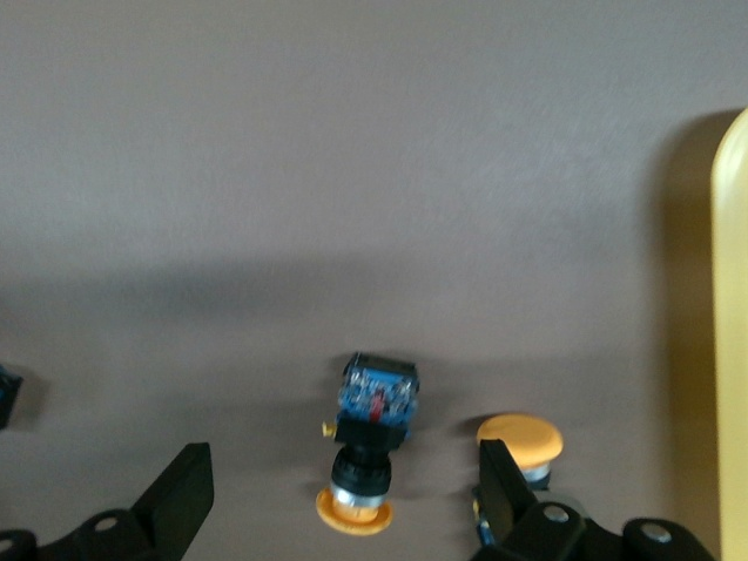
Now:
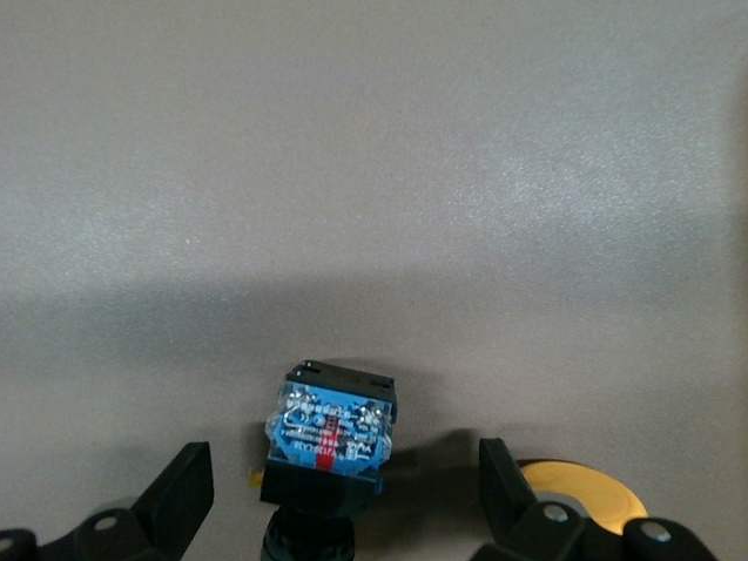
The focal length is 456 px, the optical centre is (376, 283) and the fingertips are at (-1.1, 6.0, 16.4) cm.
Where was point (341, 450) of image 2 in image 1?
[385, 410]
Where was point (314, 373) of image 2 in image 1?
[366, 361]
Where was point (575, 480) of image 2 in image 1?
[521, 425]
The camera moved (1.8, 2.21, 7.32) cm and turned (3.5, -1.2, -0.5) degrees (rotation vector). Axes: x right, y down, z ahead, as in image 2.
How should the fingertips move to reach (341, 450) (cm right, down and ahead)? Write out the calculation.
In image 1: (385, 410)
Lens distortion: small
Corrected for the turn = (385, 410) rotated by (-3.5, 1.2, 0.5) degrees = (394, 441)
Disparity in x = 394 - 341 = 53 px
Pixels from centre = 394 - 376 = 18 px
Depth = (focal length * move right - pixels from centre * move ahead) / disparity = (456 * 1.8 - 18 * 7.32) / 53 = (820.8 - 131.76) / 53 = 689.04 / 53 = 13.0 cm
Right of the camera = (x - centre x) * depth / focal length = (341 - 376) * 13.0 / 456 = -1.0 cm
Down from the camera = (y - centre y) * depth / focal length = (450 - 283) * 13.0 / 456 = 4.8 cm
Offset = (right, down, depth) - fingertips = (-1.0, 4.8, 13.0) - (-1.1, 6.0, 16.4) = (0.1, -1.2, -3.4) cm
Is that point where the fingertips would close? maybe
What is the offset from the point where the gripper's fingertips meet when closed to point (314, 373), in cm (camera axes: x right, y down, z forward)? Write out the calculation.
In image 1: (366, 361)
Lens distortion: small
Corrected for the turn = (366, 361) rotated by (-3.5, 1.2, 0.5) degrees = (375, 390)
Disparity in x = 375 - 314 = 61 px
Pixels from centre = 375 - 376 = -1 px
Depth = (focal length * move right - pixels from centre * move ahead) / disparity = (456 * 1.8 - (-1) * 7.32) / 61 = (820.8 - (-7.32)) / 61 = 828.12 / 61 = 13.6 cm
Right of the camera = (x - centre x) * depth / focal length = (314 - 376) * 13.6 / 456 = -1.8 cm
Down from the camera = (y - centre y) * depth / focal length = (373 - 283) * 13.6 / 456 = 2.7 cm
Offset = (right, down, depth) - fingertips = (-1.8, 2.7, 13.6) - (-1.1, 6.0, 16.4) = (-0.7, -3.3, -2.8) cm
Is that point where the fingertips would close? no
